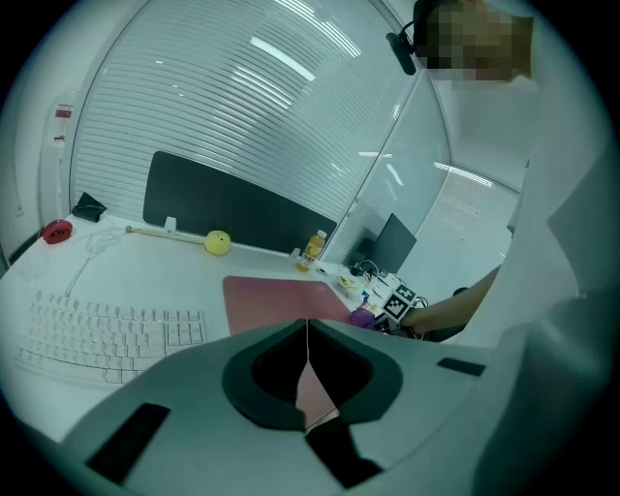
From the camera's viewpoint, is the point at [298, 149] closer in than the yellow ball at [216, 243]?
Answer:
No.
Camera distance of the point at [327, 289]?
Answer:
61.1 cm.
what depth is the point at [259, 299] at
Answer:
37.4 cm.
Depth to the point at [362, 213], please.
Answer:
83.8 cm.
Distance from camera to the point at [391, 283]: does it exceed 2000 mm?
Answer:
No.
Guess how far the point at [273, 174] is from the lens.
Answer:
49.4 cm.
